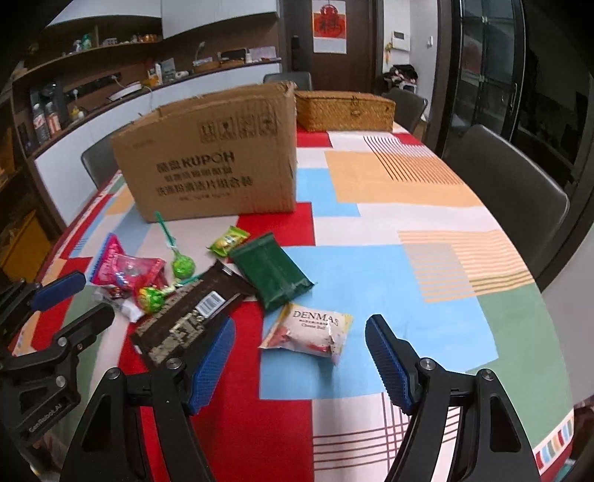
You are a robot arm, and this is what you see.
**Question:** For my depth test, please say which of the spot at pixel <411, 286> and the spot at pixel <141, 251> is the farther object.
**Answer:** The spot at pixel <141, 251>

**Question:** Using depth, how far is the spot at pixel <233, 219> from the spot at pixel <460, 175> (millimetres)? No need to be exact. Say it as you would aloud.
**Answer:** Five hundred forty-six millimetres

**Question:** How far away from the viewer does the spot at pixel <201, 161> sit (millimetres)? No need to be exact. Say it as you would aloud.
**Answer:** Two hundred twenty-three millimetres

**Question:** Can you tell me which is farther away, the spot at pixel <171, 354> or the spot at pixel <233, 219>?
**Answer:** The spot at pixel <233, 219>

